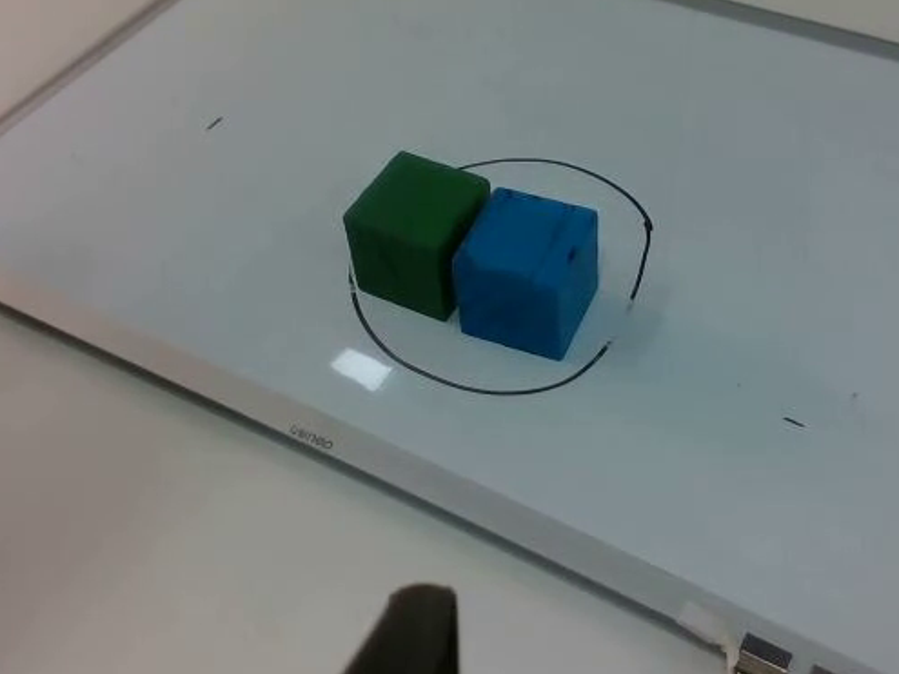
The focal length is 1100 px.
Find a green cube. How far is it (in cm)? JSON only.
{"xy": [411, 229], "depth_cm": 48.9}
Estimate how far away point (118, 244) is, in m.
0.566
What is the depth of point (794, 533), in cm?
44.0
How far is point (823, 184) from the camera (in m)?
0.571
